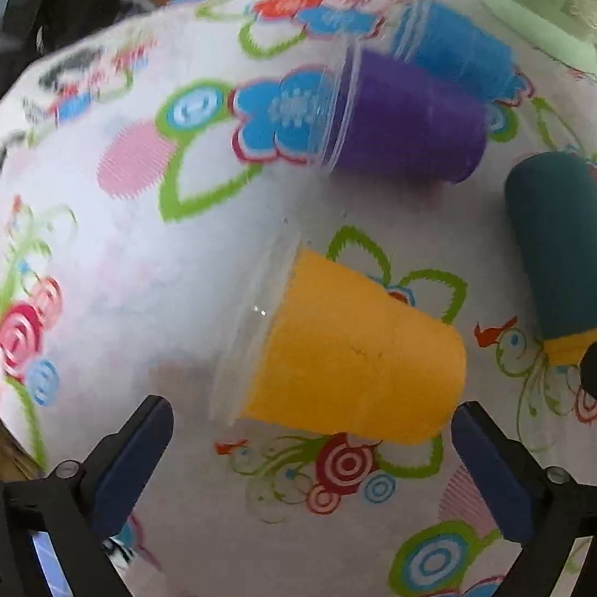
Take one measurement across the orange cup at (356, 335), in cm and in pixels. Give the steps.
Physical size ≈ 5.5 cm
Opposite edges: (319, 433), (377, 283)
Size in pixels = √((377 - 319)² + (433 - 283)²) = 161 px
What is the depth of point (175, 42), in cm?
20.6
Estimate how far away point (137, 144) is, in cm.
18.4
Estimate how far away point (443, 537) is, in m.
0.141
